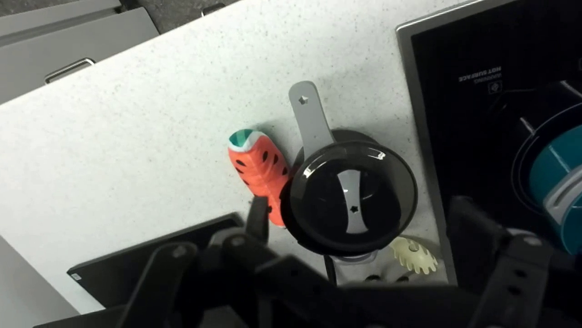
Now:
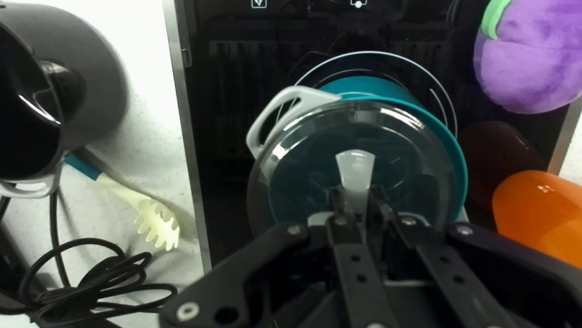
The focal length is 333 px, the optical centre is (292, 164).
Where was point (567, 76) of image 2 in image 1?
out of view
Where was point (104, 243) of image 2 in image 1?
[372, 276]
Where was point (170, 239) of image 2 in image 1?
[424, 265]
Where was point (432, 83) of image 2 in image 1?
out of view
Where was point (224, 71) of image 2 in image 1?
[465, 141]
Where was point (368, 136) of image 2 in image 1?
out of view
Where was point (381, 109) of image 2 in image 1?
out of view
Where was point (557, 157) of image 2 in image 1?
out of view
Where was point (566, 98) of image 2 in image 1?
out of view
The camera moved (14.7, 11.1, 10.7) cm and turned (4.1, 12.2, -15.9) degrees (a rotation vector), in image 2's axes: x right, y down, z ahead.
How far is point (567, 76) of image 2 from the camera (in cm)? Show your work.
Match in image 1: out of view, so can't triangulate
Estimated depth ≈ 16.9 cm
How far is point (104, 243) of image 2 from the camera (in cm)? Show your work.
Match in image 1: (372, 276)
Lens distortion: small
Corrected for the turn = (372, 276) rotated by (-4.1, -12.2, 15.9) degrees = (265, 309)
Disparity in x = 265 - 104 = 161 px
Pixels from centre = 265 - 292 = -27 px
Depth = (focal length * move right - pixels from centre * move ahead) / disparity = (333 * 14.7 - (-27) * 10.7) / 161 = (4895.1 - (-288.9)) / 161 = 5184 / 161 = 32.2 cm
